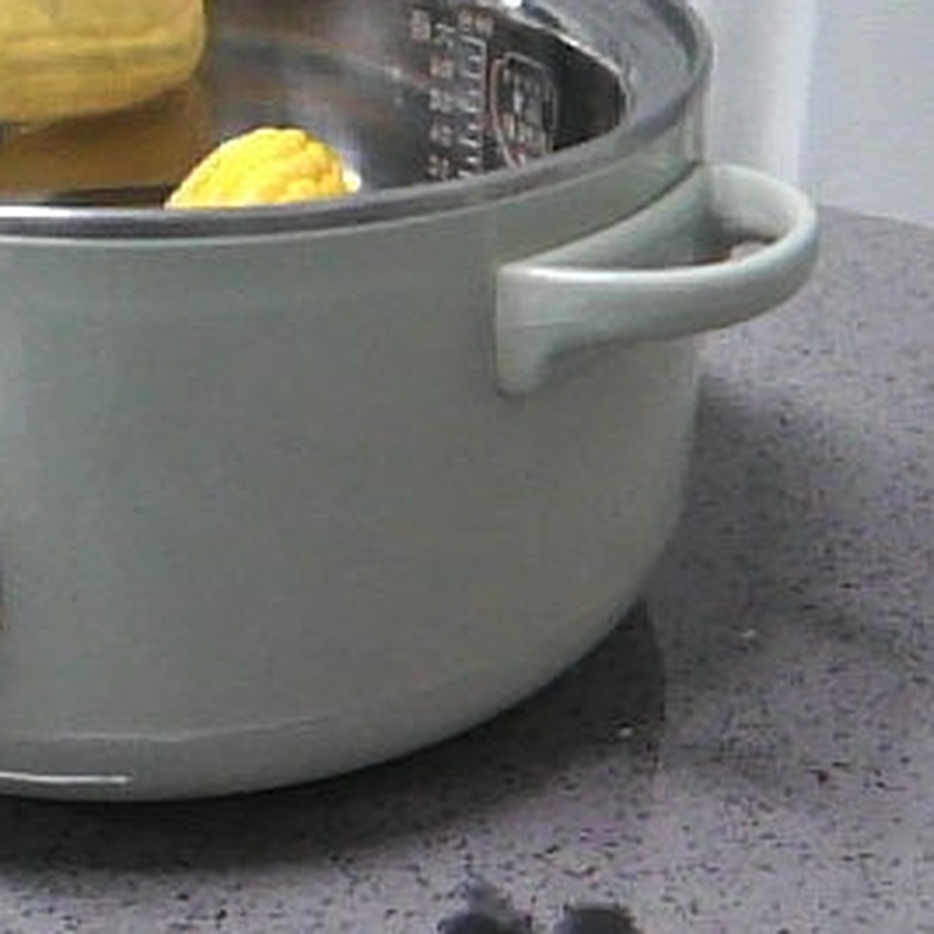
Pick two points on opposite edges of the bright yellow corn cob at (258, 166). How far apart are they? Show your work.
Actual span ≈ 3.9 cm
Opposite edges: (191, 172), (345, 160)
Apparent span = √((345 - 191)² + (172 - 160)²) = 154 px
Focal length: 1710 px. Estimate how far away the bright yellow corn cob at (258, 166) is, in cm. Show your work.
Distance = focal length × actual span / apparent span = 1710 × 3.9 / 154 = 43.3 cm
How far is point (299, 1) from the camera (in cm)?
46.5
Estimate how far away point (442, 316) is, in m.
0.29
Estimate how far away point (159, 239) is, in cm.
27.1
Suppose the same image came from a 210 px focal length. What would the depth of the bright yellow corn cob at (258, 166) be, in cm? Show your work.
Distance = focal length × actual span / apparent span = 210 × 3.9 / 154 = 5.3 cm
